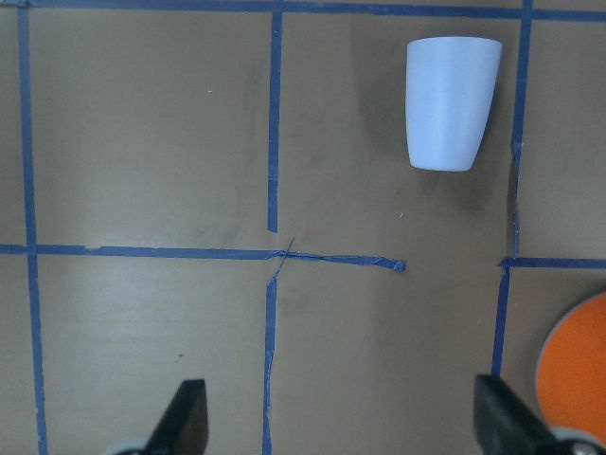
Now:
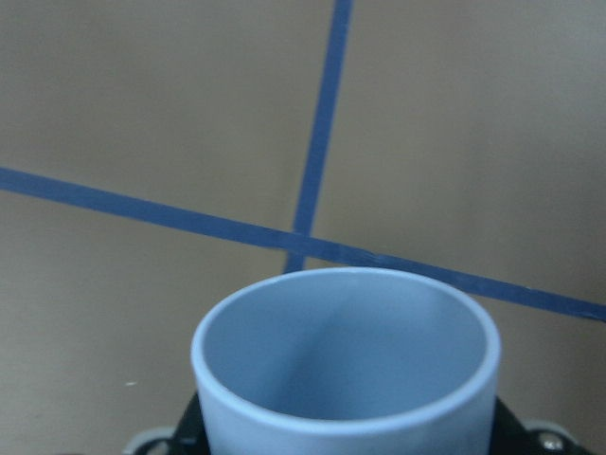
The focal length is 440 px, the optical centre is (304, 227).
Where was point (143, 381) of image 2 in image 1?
[218, 90]
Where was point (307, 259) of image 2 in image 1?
[285, 14]
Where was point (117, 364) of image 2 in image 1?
[205, 84]
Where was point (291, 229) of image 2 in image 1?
[274, 0]
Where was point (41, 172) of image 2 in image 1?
out of view
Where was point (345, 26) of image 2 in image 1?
out of view
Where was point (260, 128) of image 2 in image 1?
out of view
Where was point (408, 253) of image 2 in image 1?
[341, 0]
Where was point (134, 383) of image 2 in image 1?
[215, 92]
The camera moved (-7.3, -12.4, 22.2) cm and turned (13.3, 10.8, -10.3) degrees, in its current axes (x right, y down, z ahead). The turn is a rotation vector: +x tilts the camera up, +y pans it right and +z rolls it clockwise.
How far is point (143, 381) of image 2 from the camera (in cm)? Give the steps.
Same point in image 1: (218, 90)
Lens distortion: small
Without the rotation = (218, 90) rotated by (-13.3, -10.8, 10.3) degrees = (152, 172)
Disparity in y = 172 - 381 = -209 px
Pixels from centre = 172 - 227 = -55 px
Depth = (focal length · move down - pixels from centre · move ahead) / disparity = (440 · (-12.4) - (-55) · 22.2) / (-209) = (-5456 - (-1221)) / (-209) = -4235 / (-209) = 20.3 cm
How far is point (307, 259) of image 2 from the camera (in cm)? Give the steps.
Same point in image 1: (285, 14)
Lens distortion: small
Without the rotation = (285, 14) rotated by (-13.3, -10.8, 10.3) degrees = (233, 119)
Disparity in y = 119 - 259 = -140 px
Pixels from centre = 119 - 227 = -108 px
Depth = (focal length · move down - pixels from centre · move ahead) / disparity = (440 · (-12.4) - (-108) · 22.2) / (-140) = (-5456 - (-2397.6)) / (-140) = -3058.4 / (-140) = 21.8 cm
